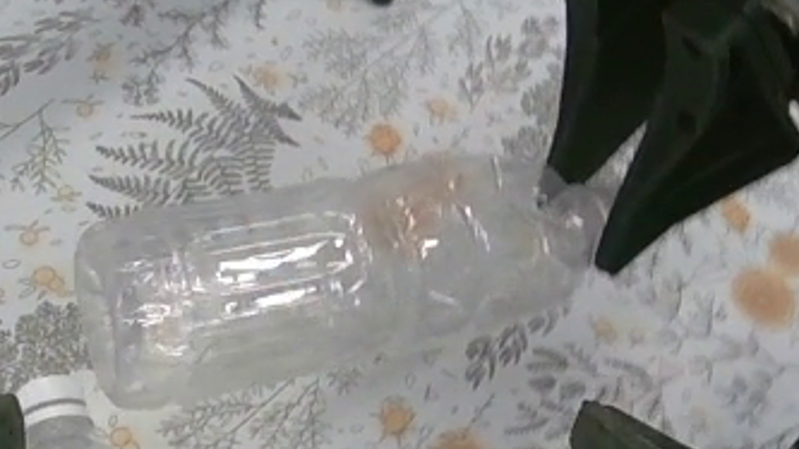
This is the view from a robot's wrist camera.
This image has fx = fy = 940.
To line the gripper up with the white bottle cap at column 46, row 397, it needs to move 112 millimetres to the left.
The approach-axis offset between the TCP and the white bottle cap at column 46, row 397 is 148 millimetres.
